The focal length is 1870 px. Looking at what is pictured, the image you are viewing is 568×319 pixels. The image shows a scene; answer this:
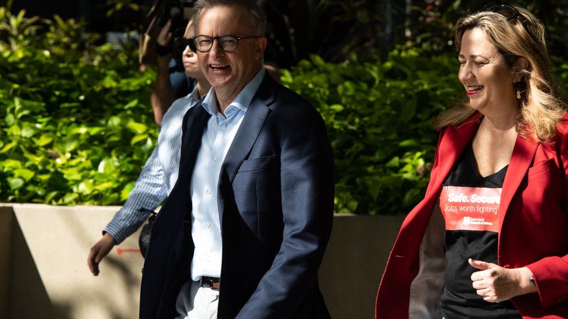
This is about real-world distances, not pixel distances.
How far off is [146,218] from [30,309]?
3.45 meters

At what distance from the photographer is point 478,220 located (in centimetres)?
549

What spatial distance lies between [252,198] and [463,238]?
65 centimetres

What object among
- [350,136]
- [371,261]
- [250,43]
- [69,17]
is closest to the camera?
[250,43]

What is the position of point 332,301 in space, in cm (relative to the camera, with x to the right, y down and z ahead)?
(25, 73, 952)

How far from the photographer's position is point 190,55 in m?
7.90

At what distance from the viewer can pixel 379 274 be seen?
9.42 m

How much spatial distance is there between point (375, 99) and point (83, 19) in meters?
14.4

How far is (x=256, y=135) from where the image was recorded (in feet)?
18.8

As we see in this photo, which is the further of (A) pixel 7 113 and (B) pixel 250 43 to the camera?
(A) pixel 7 113

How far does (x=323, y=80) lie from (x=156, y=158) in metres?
6.58

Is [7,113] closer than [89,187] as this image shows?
No

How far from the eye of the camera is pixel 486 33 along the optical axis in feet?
18.3

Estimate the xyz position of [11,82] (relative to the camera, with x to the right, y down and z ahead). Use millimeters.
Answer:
(-2121, -599, 14612)

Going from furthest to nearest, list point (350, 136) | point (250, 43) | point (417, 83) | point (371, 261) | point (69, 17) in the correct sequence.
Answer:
1. point (69, 17)
2. point (417, 83)
3. point (350, 136)
4. point (371, 261)
5. point (250, 43)

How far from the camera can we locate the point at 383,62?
1767 centimetres

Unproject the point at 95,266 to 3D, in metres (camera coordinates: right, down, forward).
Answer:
(-0.69, 0.39, 6.80)

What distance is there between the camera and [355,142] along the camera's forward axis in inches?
429

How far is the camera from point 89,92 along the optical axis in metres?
14.4

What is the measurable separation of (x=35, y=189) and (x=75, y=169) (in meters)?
0.29

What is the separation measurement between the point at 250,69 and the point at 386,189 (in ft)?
12.8

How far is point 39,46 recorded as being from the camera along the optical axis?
24211 mm
